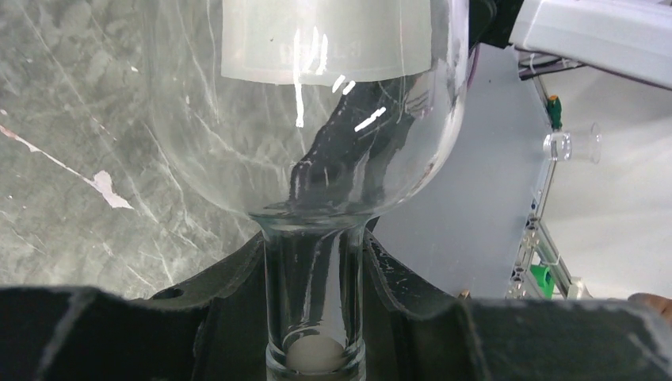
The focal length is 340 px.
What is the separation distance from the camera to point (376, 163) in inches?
3.58

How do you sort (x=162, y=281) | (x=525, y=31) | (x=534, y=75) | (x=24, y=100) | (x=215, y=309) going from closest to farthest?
(x=215, y=309) → (x=24, y=100) → (x=162, y=281) → (x=525, y=31) → (x=534, y=75)

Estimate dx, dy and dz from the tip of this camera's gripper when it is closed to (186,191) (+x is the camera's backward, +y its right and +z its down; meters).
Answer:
(-0.128, -0.115, -0.018)

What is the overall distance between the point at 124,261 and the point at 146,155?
0.080 metres

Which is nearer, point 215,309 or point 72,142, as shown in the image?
point 215,309

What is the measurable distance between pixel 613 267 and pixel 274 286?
2.119 metres

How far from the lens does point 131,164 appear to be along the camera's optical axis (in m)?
0.251

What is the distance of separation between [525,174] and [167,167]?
27.28 inches

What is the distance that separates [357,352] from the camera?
115mm

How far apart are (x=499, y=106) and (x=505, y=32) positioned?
12.18 inches

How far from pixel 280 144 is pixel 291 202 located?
0.016 meters

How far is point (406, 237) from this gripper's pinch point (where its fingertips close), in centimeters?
32.3

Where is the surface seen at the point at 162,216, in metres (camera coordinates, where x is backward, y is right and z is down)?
(-0.265, -0.134, 0.018)

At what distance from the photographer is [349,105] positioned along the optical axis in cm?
8.4

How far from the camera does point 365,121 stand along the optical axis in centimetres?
8.6

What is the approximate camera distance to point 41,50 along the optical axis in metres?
0.219

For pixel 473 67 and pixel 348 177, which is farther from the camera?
pixel 473 67

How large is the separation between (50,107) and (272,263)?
8.39 inches

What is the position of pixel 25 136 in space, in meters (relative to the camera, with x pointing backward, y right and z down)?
(-0.214, -0.195, -0.035)

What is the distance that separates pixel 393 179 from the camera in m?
0.096

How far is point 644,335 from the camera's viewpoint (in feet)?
0.103

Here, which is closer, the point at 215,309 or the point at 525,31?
the point at 215,309

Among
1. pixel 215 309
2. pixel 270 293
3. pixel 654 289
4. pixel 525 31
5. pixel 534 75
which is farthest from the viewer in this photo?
pixel 654 289

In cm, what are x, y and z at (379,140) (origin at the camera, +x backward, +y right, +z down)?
(-8.9, 1.1, -1.3)

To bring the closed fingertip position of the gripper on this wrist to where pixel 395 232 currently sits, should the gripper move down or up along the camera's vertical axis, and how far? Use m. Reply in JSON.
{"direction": "down", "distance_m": 0.033}

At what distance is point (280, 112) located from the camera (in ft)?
0.269

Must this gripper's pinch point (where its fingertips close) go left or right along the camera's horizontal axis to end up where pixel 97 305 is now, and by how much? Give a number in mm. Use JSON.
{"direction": "left", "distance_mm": 20}
